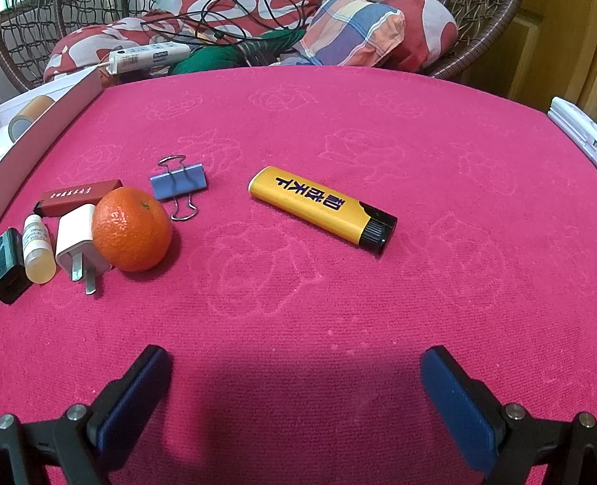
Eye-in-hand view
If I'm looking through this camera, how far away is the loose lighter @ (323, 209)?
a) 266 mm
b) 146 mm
b
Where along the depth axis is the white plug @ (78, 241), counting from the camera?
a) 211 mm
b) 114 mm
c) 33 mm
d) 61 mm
b
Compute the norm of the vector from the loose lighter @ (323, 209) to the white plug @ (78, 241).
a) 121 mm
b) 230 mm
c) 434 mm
a
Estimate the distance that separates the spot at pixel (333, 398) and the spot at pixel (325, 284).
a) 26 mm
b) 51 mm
b
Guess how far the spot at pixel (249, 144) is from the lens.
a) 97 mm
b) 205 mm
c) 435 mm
b
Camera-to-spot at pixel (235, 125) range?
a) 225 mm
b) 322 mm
a
